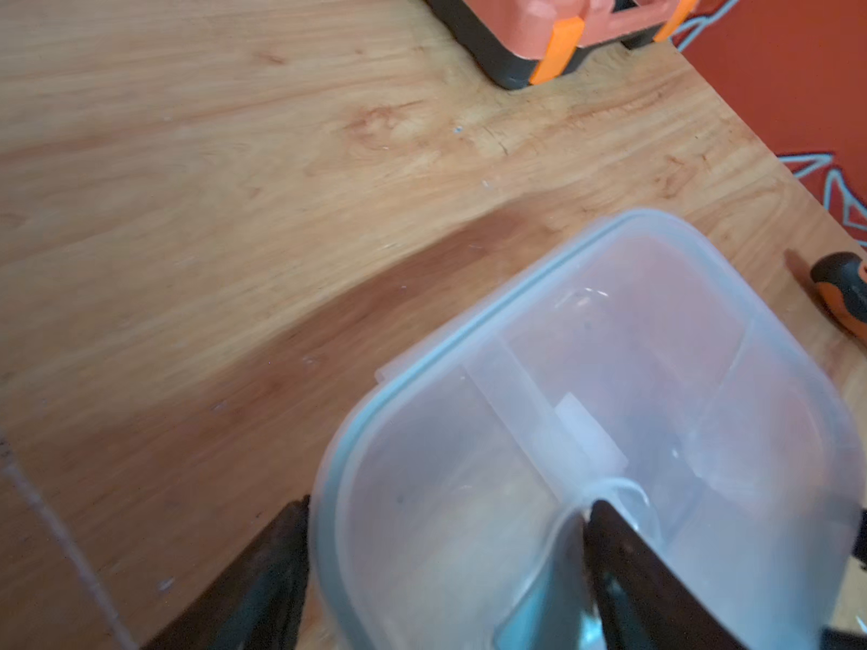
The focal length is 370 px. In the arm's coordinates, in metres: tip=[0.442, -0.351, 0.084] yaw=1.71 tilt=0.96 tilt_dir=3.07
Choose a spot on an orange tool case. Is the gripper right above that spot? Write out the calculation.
Orange tool case: at (530, 41)
Going straight down, the gripper lands at: (404, 515)
Offset right in the picture ≈ 0.061 m
Offset up in the picture ≈ 0.257 m
Picture right, in the arm's axes = (cos(yaw), sin(yaw)) = (cos(1.71), sin(1.71)) = (-0.139, 0.990)
Picture up, in the arm's axes = (-sin(yaw), cos(yaw)) = (-0.990, -0.139)
Move = offset right × picture right + offset up × picture up = 0.061 × (-0.139, 0.990) + 0.257 × (-0.990, -0.139) = (-0.263, 0.025) m
Target = tip + move = (0.442, -0.351) + (-0.263, 0.025) = (0.179, -0.326) m
Distance to move = √((-0.263)² + 0.025²) = 0.264 m
Lined up (within 0.02 m)? 0.264 ≥ 0.02, so no
